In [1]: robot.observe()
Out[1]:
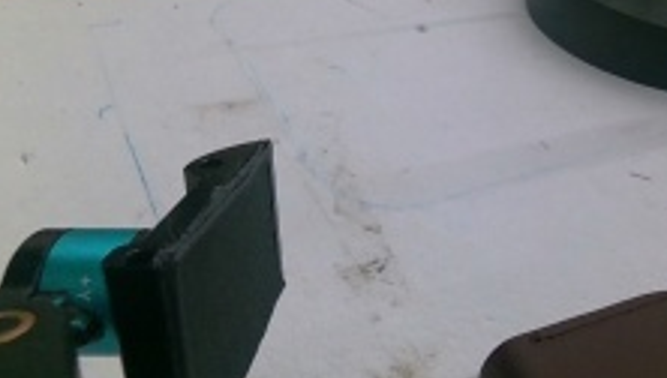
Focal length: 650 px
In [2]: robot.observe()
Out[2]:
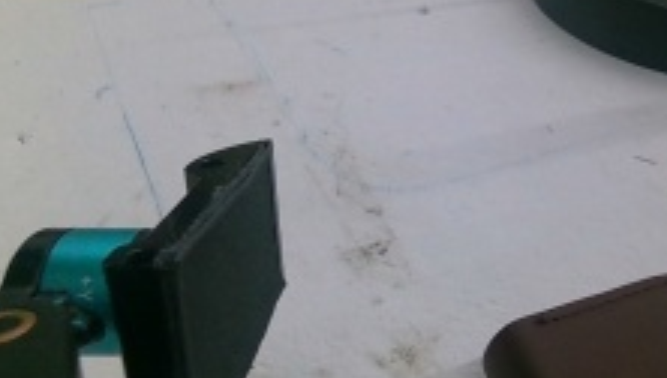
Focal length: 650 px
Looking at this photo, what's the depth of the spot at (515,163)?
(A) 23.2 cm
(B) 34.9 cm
(A)
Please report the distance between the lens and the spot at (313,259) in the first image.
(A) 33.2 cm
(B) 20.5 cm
(B)
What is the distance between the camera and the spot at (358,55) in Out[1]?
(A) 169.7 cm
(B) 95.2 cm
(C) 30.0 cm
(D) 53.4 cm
(C)
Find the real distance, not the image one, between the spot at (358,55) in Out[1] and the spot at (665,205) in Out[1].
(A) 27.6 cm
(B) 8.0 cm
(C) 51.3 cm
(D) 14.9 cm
(D)
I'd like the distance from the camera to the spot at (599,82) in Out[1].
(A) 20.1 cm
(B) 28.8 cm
(B)
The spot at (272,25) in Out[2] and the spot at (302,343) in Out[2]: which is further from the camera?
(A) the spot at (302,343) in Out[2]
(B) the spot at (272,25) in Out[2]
(B)
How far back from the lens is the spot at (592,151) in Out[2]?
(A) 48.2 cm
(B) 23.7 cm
(B)
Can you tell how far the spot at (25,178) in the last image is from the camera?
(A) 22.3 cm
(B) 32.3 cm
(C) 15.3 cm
(A)
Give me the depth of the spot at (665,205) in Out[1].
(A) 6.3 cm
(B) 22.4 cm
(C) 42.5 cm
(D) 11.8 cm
(B)
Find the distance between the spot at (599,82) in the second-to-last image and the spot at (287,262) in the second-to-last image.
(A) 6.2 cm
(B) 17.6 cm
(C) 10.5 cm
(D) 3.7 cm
(B)
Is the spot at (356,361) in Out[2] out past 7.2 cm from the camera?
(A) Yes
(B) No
(A)
